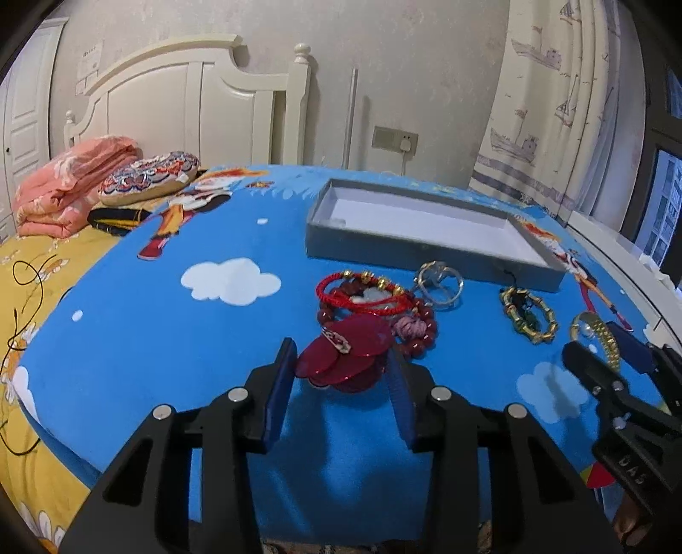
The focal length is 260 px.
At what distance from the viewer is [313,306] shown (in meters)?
0.186

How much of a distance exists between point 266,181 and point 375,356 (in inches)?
15.33

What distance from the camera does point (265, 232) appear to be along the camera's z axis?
0.272 meters

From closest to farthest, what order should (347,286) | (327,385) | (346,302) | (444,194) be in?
(327,385) → (346,302) → (347,286) → (444,194)

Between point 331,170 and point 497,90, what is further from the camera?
point 497,90

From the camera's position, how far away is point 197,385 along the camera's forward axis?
0.122 metres

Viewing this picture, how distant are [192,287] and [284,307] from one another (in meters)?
0.080

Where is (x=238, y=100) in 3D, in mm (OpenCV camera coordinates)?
(-388, -686, 777)

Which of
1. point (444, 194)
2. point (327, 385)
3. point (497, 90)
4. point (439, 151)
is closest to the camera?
point (327, 385)

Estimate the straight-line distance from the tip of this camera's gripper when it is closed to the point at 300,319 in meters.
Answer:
0.052

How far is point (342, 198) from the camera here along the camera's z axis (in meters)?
0.365

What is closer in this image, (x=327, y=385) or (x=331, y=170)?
(x=327, y=385)

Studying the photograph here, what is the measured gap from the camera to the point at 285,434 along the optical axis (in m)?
0.110

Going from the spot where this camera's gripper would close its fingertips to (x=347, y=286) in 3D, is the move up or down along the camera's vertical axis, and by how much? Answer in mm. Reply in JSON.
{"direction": "up", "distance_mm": 31}

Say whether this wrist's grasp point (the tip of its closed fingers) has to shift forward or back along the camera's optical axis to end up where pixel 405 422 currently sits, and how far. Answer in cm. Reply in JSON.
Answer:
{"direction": "back", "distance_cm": 5.9}

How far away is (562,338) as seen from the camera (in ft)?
0.579

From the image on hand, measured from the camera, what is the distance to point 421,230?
1.017 feet

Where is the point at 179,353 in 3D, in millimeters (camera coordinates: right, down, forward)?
(-100, 45, 137)

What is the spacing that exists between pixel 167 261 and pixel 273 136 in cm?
85.8

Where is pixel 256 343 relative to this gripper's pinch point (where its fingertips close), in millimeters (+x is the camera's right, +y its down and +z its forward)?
(-51, 4, 23)

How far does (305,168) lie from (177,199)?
0.253 metres

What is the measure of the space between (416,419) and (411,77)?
3.549 feet

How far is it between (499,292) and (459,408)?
0.661ft

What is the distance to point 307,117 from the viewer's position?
2.833 ft

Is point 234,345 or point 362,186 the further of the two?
point 362,186

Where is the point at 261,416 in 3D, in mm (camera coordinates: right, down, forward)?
(-23, 40, 67)

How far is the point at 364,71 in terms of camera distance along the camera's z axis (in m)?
0.748
